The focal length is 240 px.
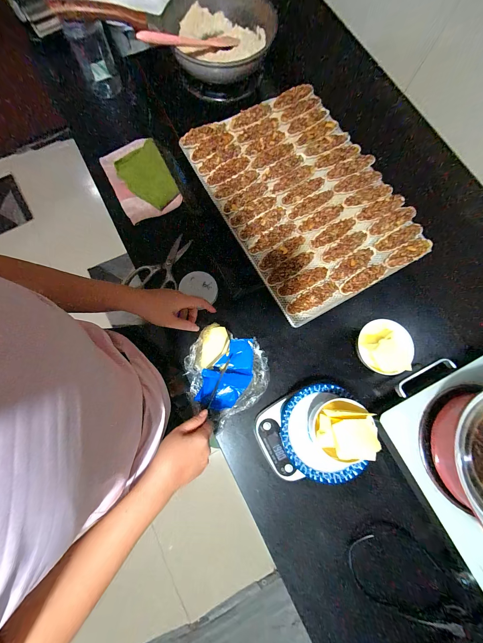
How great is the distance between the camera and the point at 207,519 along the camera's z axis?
141.9 cm

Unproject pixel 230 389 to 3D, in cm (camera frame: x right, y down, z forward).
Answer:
(-2.6, 14.9, 50.5)

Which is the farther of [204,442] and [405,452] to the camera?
[405,452]

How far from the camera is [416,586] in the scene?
0.427 meters

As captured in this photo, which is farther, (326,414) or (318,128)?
(318,128)

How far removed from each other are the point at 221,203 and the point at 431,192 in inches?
15.93

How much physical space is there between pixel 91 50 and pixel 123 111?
149 millimetres

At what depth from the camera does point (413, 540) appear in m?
0.449

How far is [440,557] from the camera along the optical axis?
433 mm

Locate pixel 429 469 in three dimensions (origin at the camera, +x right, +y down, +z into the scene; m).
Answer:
(0.355, 0.285, 0.459)

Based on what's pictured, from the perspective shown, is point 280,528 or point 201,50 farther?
point 201,50

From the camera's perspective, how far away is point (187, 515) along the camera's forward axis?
145.7 cm

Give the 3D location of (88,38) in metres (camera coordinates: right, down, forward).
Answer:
(-0.412, -0.752, 0.657)

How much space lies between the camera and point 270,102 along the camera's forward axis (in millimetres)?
538

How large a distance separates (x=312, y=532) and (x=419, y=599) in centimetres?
20.4

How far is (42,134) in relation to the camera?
5.332 feet

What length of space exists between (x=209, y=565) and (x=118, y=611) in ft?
1.613

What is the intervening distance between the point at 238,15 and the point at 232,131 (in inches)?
13.30

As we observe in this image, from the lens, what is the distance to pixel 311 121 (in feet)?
1.745

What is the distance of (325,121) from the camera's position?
0.533m

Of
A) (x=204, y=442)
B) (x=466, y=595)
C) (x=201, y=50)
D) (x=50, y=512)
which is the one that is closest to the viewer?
(x=50, y=512)

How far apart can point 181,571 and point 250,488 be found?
4.348 feet

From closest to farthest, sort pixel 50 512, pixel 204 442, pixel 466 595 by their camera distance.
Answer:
pixel 50 512 → pixel 204 442 → pixel 466 595
